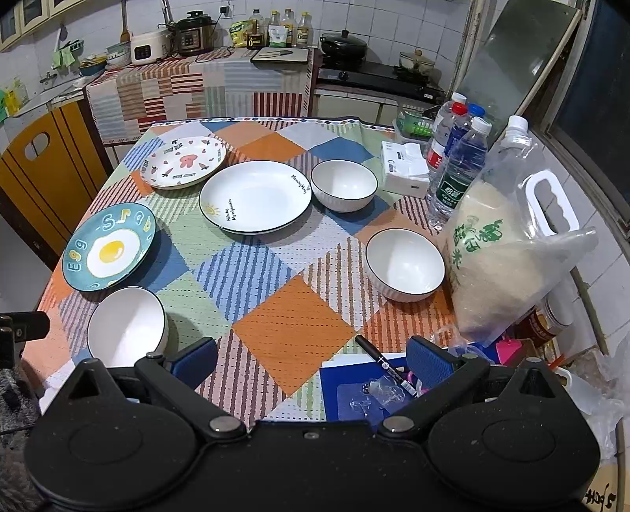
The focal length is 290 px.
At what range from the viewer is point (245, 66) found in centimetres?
113.4

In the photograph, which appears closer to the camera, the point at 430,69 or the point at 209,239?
the point at 209,239

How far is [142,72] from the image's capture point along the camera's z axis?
108.9cm

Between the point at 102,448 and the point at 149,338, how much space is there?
36.1 centimetres

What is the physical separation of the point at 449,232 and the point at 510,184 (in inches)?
4.93

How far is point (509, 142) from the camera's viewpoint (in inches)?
12.29

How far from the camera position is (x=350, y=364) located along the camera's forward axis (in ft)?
1.204

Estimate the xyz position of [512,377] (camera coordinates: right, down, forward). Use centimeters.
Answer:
(6.1, 3.1, 7.1)

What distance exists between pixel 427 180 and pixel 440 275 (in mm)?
243

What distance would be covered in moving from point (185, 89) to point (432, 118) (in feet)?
4.096

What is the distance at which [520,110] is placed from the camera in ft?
2.143

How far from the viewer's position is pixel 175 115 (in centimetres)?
132.2

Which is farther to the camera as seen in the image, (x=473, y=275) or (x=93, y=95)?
(x=93, y=95)

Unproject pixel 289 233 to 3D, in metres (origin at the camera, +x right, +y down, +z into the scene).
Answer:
(-0.037, -0.072, 0.492)

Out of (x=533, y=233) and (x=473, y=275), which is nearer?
(x=533, y=233)

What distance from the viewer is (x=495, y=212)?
13.29 inches

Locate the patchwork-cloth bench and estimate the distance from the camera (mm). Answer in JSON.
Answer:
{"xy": [289, 315], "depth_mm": 404}

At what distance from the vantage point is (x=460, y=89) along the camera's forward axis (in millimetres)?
986
